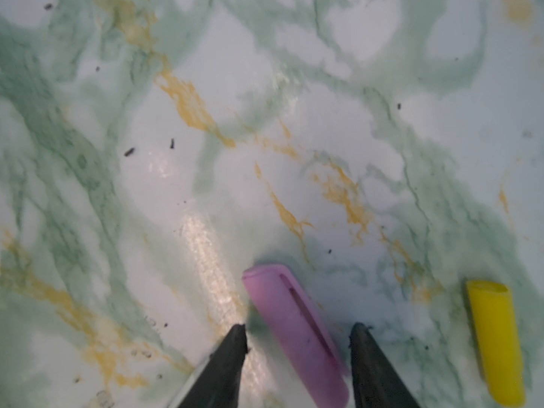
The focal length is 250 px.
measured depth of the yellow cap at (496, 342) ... 80 mm
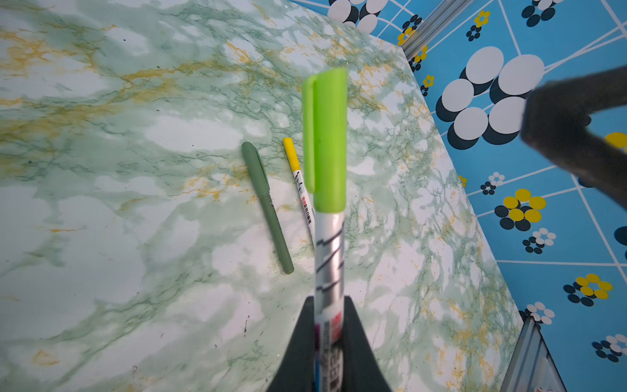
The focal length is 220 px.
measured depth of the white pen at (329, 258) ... 69 mm
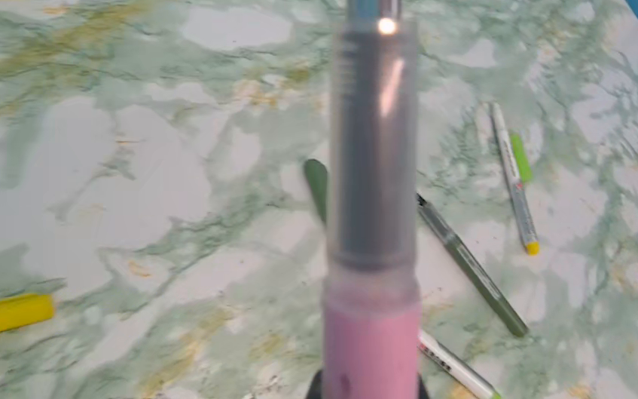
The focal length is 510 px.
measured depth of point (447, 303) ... 358 mm
